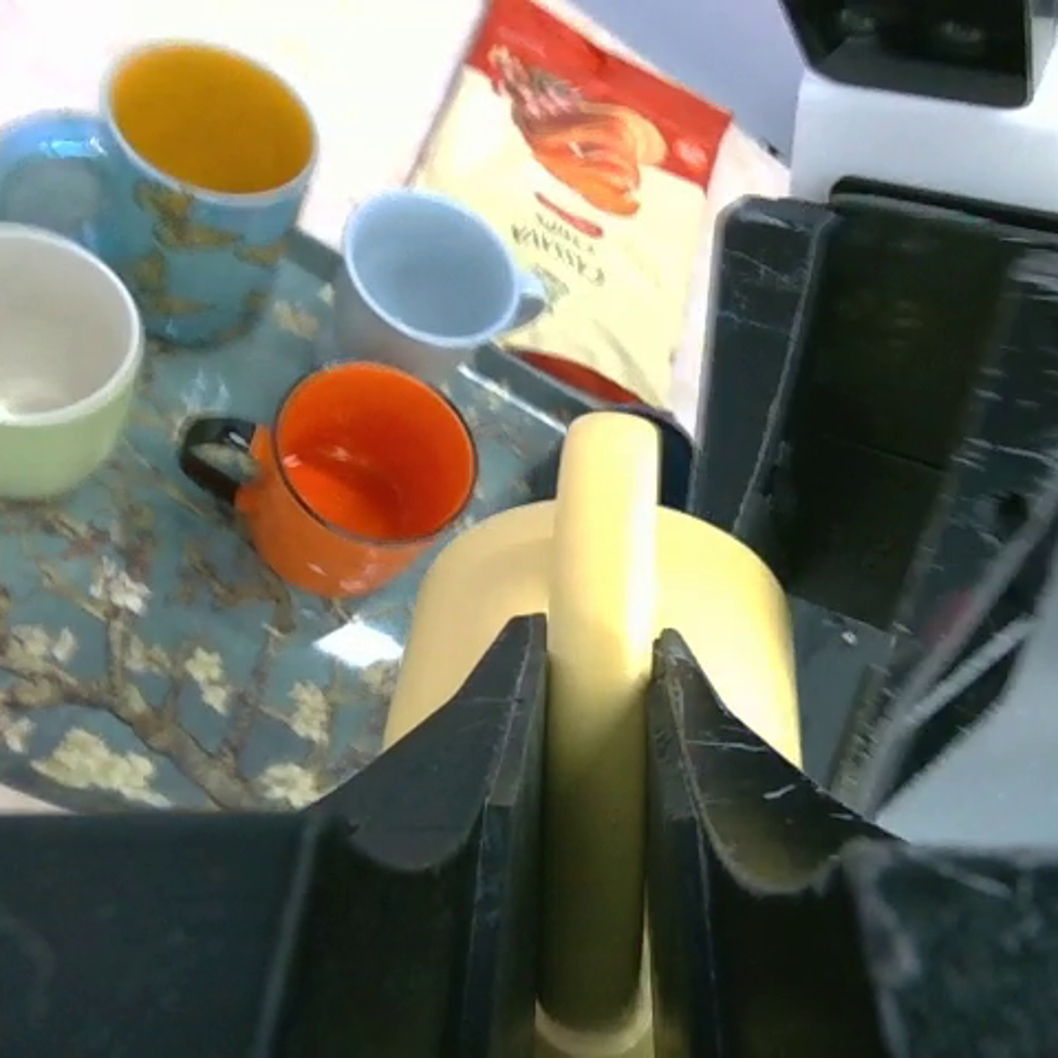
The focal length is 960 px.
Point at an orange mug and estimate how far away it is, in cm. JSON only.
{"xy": [364, 452], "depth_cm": 48.4}
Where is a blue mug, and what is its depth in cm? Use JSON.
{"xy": [214, 137], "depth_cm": 43.6}
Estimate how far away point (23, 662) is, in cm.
39.5
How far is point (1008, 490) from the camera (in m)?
0.168
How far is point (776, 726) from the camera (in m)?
0.152
